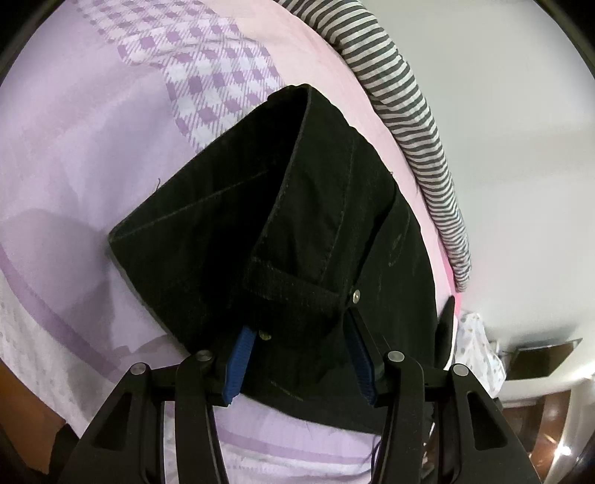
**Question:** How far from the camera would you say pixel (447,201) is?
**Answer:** 429 mm

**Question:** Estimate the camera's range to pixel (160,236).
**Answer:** 92 mm

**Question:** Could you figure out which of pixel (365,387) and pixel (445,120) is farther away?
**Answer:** pixel (445,120)

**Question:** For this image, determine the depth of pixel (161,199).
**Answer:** 97 mm

